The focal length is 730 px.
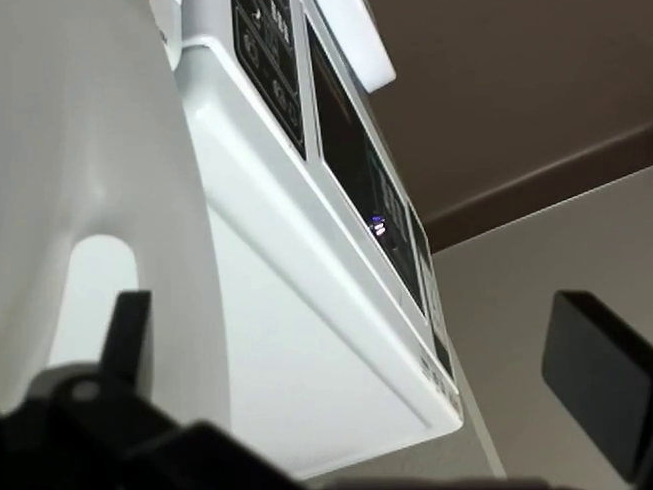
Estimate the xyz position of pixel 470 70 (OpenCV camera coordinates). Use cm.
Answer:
(41.6, -51.7, 225.9)

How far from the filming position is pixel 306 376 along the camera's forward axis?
2.198 feet

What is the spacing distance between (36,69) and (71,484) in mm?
99

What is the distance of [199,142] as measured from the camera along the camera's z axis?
347 millimetres

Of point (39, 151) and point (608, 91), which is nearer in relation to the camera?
point (39, 151)

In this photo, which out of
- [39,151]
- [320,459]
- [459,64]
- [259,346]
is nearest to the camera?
[39,151]

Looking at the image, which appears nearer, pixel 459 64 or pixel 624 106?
pixel 459 64

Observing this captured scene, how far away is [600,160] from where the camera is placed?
9.064ft

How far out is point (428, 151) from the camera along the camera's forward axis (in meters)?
2.554

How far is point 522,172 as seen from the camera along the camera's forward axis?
279.2 centimetres

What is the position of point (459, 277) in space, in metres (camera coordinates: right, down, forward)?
(0.483, 0.120, 2.847)

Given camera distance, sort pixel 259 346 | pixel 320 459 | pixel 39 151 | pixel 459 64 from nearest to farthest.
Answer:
pixel 39 151 → pixel 259 346 → pixel 320 459 → pixel 459 64

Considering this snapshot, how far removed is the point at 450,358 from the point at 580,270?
1.854 metres

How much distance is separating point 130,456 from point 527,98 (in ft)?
8.136

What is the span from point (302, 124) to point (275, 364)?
23.9 centimetres

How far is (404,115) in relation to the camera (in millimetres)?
2359

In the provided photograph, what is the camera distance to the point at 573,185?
2.772m

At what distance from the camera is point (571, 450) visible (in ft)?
7.974

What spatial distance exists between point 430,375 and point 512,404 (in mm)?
1915

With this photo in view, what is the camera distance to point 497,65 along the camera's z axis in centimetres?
226.2

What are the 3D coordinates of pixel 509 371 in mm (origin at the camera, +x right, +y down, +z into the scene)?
(606, 428, 2623)

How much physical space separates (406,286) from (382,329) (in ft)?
0.440

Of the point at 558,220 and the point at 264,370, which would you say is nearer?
the point at 264,370
